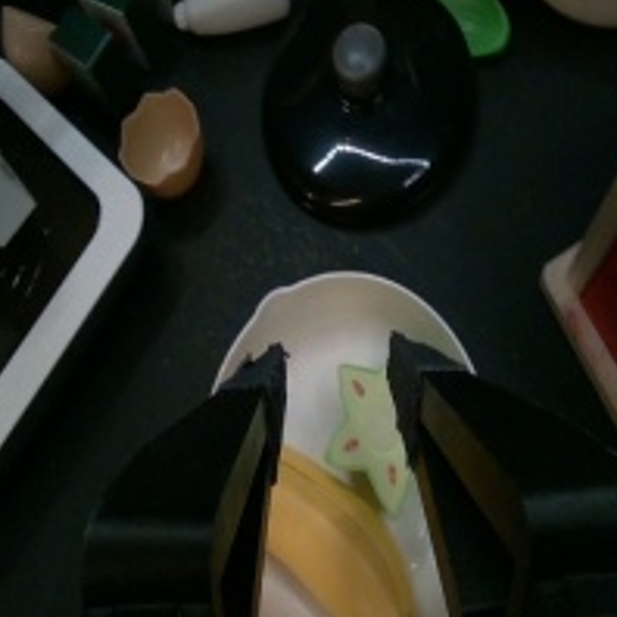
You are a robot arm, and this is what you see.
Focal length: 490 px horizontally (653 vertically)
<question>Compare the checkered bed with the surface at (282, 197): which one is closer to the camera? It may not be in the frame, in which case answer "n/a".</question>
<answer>n/a</answer>
<question>Point to the pale green star-fruit slice. It may not be in the frame, in which case answer "n/a".</question>
<answer>(375, 444)</answer>
<question>Is a knob in the frame? Yes or no?</question>
<answer>yes</answer>
